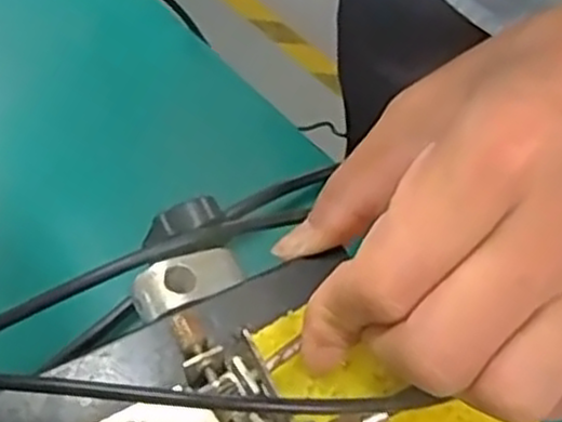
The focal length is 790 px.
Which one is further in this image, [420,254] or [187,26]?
[187,26]

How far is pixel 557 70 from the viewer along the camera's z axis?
19.9 centimetres

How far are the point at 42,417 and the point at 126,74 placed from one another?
0.668ft

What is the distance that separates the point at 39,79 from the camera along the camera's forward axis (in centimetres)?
38.1

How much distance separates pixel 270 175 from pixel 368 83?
316mm

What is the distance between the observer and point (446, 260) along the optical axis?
188 millimetres

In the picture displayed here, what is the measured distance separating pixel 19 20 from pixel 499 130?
28.1 centimetres

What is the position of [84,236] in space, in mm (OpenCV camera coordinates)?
(-90, 12, 356)

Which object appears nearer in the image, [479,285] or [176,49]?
[479,285]

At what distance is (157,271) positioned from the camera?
24.5 cm

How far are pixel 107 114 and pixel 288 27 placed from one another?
1114 mm

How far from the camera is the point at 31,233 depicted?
1.168 feet

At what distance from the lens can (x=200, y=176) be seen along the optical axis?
36.3 cm

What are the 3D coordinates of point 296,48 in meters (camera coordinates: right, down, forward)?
(0.027, -0.290, 1.426)

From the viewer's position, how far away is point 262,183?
350 millimetres

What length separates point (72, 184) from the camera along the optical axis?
1.207 ft

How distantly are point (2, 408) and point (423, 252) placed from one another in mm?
128

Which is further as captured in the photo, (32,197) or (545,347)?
(32,197)

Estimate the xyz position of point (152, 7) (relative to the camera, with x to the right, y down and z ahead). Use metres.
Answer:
(-0.063, -0.099, 0.385)

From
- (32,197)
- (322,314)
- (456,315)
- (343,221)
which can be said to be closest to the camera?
(456,315)

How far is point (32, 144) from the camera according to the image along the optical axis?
37.2 centimetres

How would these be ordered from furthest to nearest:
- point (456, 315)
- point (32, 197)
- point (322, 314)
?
point (32, 197)
point (322, 314)
point (456, 315)

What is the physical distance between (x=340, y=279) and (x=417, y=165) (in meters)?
0.03
